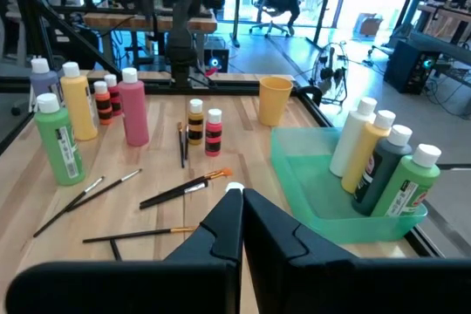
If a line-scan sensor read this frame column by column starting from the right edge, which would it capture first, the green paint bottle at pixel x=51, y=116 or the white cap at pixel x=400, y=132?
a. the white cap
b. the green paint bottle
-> a
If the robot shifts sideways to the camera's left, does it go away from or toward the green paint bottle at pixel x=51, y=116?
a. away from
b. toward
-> b
